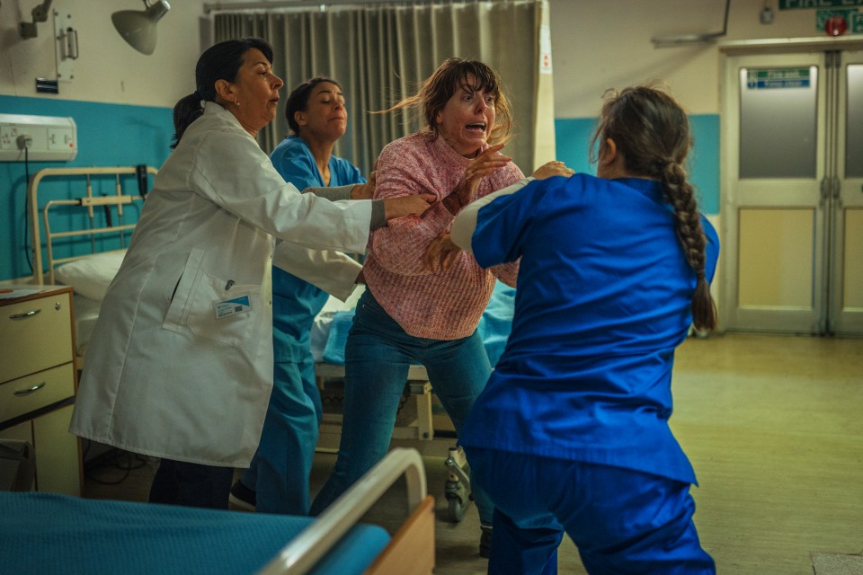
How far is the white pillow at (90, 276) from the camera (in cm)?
352.1
